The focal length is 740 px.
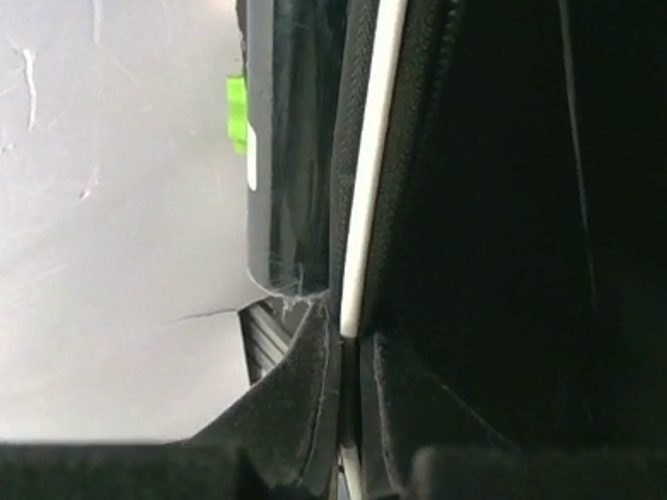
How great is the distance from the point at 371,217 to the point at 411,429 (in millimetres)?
36

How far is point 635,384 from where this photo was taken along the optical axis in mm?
258

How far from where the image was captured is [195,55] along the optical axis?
0.597 metres

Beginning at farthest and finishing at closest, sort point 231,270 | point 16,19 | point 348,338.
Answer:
point 231,270
point 16,19
point 348,338

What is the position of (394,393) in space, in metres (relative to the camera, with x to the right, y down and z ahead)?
(0.008, 0.018, 0.096)

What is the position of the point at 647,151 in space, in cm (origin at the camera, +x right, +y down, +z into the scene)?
(9.9, -3.1, 22.8)

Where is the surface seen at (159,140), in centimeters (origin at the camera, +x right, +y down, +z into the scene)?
(-14.4, -9.1, 61.4)

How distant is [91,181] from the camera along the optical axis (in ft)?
1.965

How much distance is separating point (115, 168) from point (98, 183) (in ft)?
0.060

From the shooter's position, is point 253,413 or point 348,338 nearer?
point 253,413

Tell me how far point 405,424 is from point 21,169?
54.4 centimetres

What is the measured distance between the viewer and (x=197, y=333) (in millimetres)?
722

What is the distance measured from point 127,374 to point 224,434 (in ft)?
2.128

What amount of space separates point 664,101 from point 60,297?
0.534m

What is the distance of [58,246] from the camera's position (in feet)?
1.998

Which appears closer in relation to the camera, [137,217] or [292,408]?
[292,408]

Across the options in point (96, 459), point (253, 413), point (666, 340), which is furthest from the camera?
point (666, 340)

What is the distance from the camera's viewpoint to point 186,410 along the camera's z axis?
2.487ft

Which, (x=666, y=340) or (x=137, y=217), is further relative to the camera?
(x=137, y=217)

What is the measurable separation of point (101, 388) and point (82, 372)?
1.06 inches

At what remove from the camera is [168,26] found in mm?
575

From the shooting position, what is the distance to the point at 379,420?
87 mm

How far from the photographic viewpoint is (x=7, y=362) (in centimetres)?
63.0
